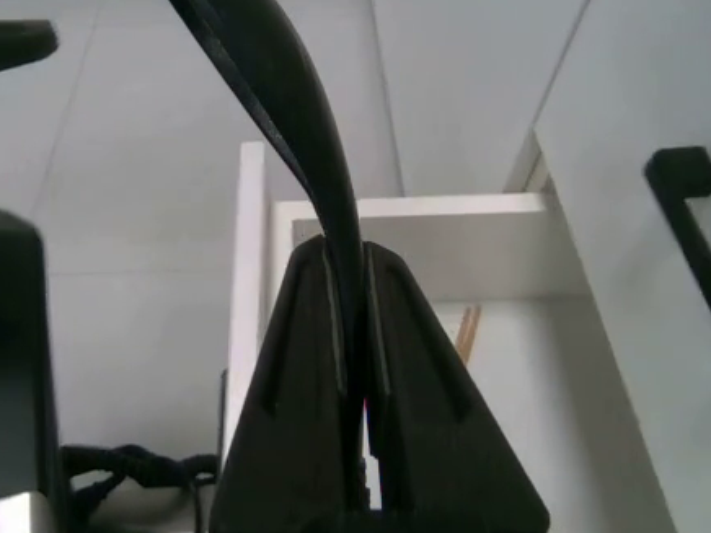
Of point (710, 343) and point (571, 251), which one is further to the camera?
point (571, 251)

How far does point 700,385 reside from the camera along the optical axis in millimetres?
249

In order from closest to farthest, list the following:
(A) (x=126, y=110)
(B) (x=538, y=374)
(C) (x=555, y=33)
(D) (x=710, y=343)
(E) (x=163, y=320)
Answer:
(D) (x=710, y=343) < (C) (x=555, y=33) < (B) (x=538, y=374) < (E) (x=163, y=320) < (A) (x=126, y=110)

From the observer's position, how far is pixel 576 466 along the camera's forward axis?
44.8cm

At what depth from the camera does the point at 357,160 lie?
1.223 m

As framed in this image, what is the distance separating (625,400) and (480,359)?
0.407 feet

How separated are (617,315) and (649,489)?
21.5 centimetres

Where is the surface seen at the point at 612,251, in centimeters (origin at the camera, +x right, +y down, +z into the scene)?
(14.4, -0.8, 31.5)

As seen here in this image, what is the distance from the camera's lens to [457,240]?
443 millimetres

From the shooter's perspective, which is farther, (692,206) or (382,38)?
(382,38)

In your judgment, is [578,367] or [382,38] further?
[382,38]

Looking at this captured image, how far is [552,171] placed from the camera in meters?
0.385

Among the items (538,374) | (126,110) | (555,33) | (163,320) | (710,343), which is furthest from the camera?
(126,110)

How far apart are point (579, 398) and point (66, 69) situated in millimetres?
1478

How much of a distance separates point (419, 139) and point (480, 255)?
1.212 feet

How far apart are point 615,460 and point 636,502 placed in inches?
1.30

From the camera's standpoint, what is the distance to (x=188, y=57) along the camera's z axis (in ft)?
4.608

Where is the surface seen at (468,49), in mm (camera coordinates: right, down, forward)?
(114, -220, 555)

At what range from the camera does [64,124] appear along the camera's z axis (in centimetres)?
127.6

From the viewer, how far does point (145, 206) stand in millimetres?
1138

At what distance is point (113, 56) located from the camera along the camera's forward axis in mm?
1408

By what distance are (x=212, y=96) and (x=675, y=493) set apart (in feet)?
4.240

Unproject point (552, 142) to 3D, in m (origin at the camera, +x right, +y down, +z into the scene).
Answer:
(0.135, -0.086, 0.384)
